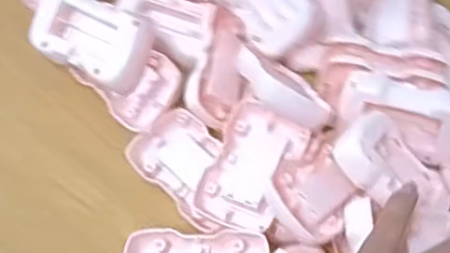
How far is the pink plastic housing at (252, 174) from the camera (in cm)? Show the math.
Edges: (268, 109), (212, 231)
Real size ~ 8.8 cm
Size in pixels = sqrt((268 - 212)**2 + (231 - 109)**2) = 134 px
Focal length ~ 690 px
Distance from the camera = focal length * real size / size in pixels = 690 * 8.8 / 134 = 45.3 cm
